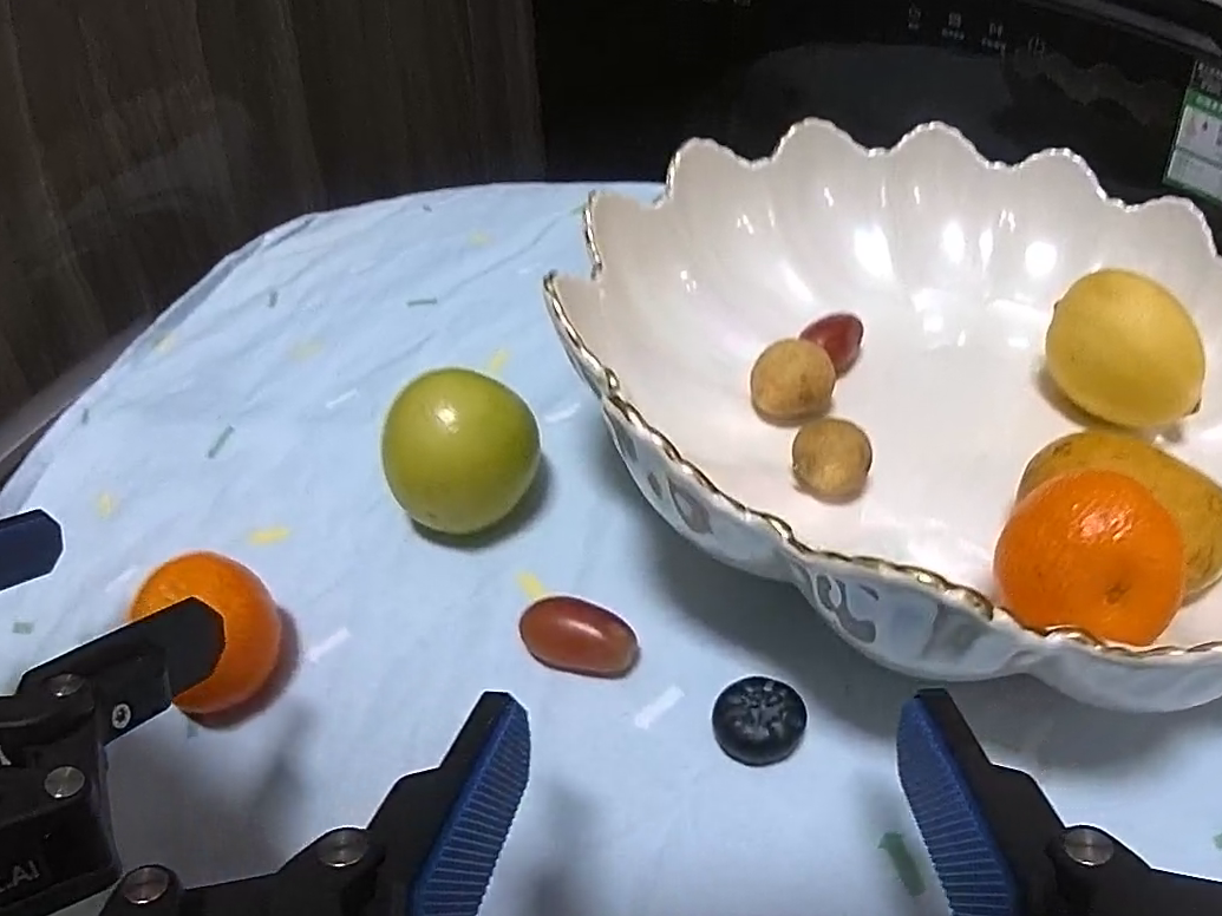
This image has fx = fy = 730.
Suppose the image is rotated so its right edge becomes the top edge. Would the blueberry at (758, 719) be below or above the lemon at (1123, 345)? below
Where would you grab the lemon at (1123, 345), its left or right side, to pull it in toward the middle of the image? left
For an observer way out past the built-in oven at (915, 15) and the lemon at (1123, 345), facing the camera, which would be the foreground object, the lemon at (1123, 345) or the built-in oven at (915, 15)? the built-in oven
Scanning this photo from bottom to top, which do you reach first, the lemon at (1123, 345) or the tomato at (576, 633)? the tomato
If the built-in oven at (915, 15) tows the tomato at (576, 633) behind it, which way is the pair heading in the image, left or right? right
If a robot sorting these two by position mixed up its rule and ordered them left-to-right instead of right-to-left, which comes first, the tomato at (576, 633) or the built-in oven at (915, 15)? the tomato
